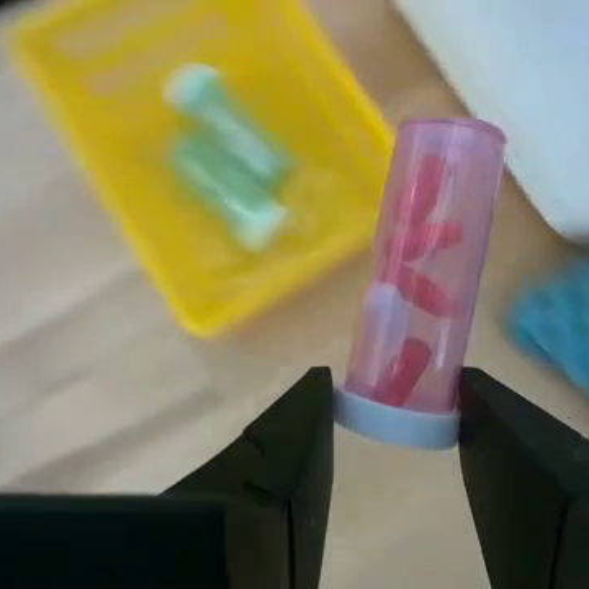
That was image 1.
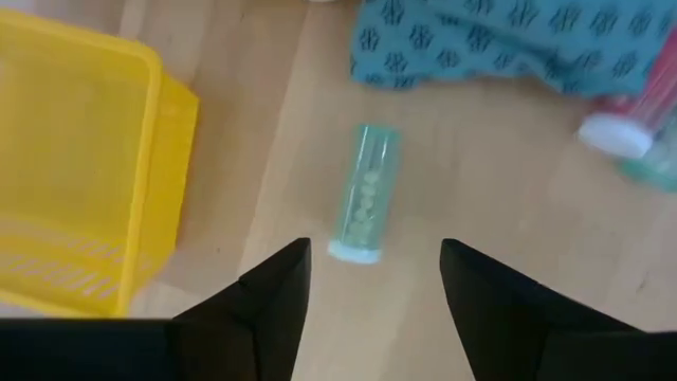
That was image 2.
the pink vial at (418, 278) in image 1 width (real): 2.1 cm
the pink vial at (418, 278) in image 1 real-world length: 6.3 cm
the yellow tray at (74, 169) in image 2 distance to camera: 18.3 cm
